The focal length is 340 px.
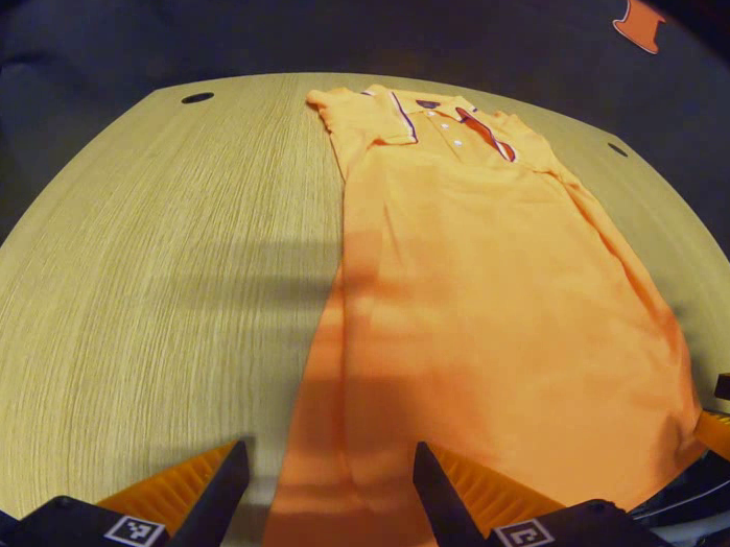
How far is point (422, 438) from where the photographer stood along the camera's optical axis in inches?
5.93

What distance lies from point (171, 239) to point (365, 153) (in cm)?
19.7

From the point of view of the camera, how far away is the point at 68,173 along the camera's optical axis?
0.286 metres

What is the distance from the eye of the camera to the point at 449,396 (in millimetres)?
167

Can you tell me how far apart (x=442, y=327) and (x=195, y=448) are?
162 millimetres

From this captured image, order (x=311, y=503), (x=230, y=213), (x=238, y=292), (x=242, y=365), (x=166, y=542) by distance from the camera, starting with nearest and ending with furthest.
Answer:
(x=166, y=542)
(x=311, y=503)
(x=242, y=365)
(x=238, y=292)
(x=230, y=213)

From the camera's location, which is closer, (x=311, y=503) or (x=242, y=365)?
(x=311, y=503)

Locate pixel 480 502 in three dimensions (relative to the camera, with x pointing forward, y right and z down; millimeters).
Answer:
(83, 43, 85)

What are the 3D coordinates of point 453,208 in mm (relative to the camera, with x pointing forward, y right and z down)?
(272, 75, -64)

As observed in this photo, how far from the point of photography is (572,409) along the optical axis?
0.166 metres

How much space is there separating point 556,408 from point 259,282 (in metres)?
0.210

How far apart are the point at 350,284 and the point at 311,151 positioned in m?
0.188

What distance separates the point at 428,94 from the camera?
18.28 inches

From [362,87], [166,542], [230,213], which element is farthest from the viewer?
[362,87]

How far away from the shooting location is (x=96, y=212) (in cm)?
24.0

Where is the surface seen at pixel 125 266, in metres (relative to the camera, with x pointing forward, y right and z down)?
(0.204, -0.177, -0.012)

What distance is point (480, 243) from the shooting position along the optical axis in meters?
0.248

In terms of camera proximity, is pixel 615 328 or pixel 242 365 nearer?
pixel 242 365

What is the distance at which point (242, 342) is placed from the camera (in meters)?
0.180

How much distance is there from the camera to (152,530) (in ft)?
0.157

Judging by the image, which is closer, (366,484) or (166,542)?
(166,542)

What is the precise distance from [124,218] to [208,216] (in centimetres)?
8.5

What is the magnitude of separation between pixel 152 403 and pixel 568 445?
0.250 metres
